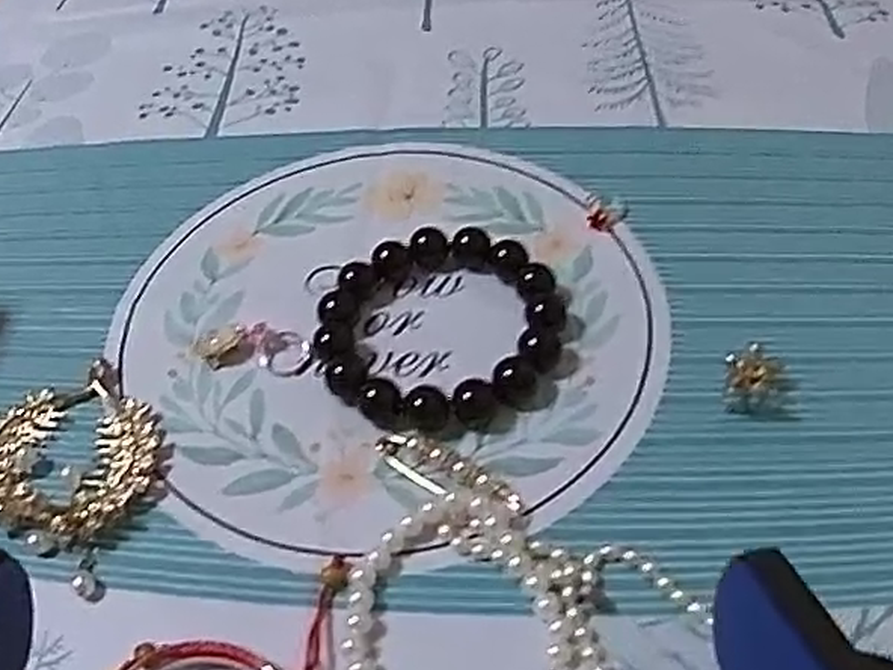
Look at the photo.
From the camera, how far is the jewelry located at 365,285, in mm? The jewelry located at 365,285 sits about 337 mm away.
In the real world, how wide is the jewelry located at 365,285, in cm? It measures about 8.7 cm.
